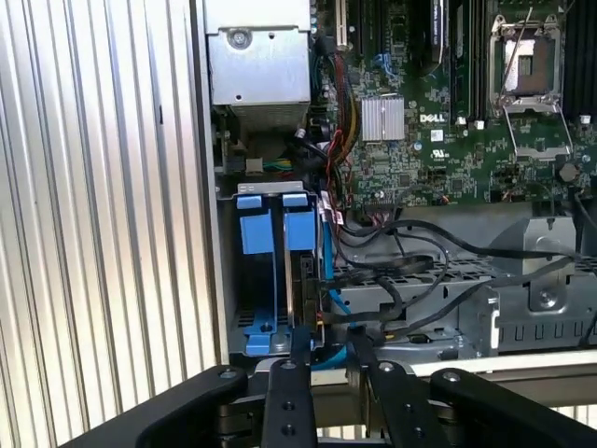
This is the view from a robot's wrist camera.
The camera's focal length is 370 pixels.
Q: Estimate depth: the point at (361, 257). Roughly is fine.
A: about 416 millimetres
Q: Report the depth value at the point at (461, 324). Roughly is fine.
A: about 328 millimetres
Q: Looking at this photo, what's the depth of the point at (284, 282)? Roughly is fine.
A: about 289 millimetres
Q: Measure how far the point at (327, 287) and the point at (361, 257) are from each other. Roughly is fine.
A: about 135 millimetres
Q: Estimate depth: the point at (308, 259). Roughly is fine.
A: about 263 millimetres
